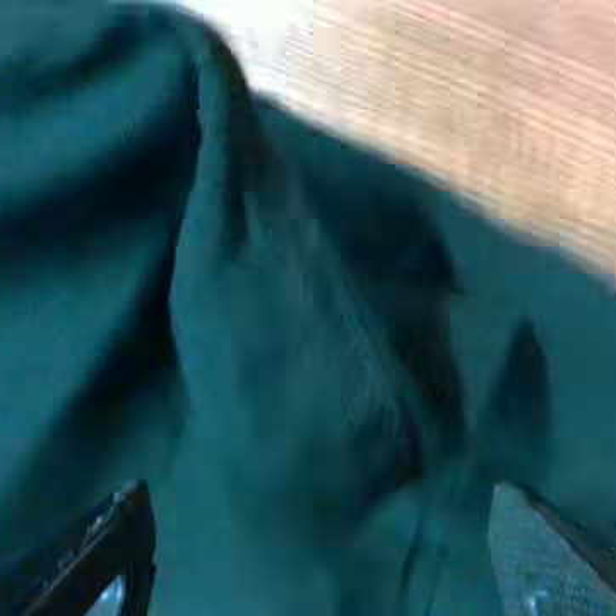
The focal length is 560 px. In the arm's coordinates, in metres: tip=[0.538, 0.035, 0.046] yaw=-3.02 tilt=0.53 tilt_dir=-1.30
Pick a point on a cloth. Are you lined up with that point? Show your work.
Cloth: pixel (308, 344)
Spot straight below the gripper: (352, 459)
Gap right in the image ~ -0.011 m
Gap up in the image ~ 0.030 m
Image right, in the arm's axes = (cos(yaw), sin(yaw)) = (cos(-3.02), sin(-3.02)) = (-0.993, -0.121)
Image up, in the arm's axes = (-sin(yaw), cos(yaw)) = (0.121, -0.993)
Move = gap right * image right + gap up * image up = -0.011 * (-0.993, -0.121) + 0.030 * (0.121, -0.993) = (0.015, -0.028) m
Goal = tip + move = (0.538, 0.035) + (0.015, -0.028) = (0.553, 0.007) m
Distance to move = sqrt(0.015**2 + (-0.028)**2) = 0.032 m
Lined up (within 0.02 m)? 0.032 >= 0.02, so no
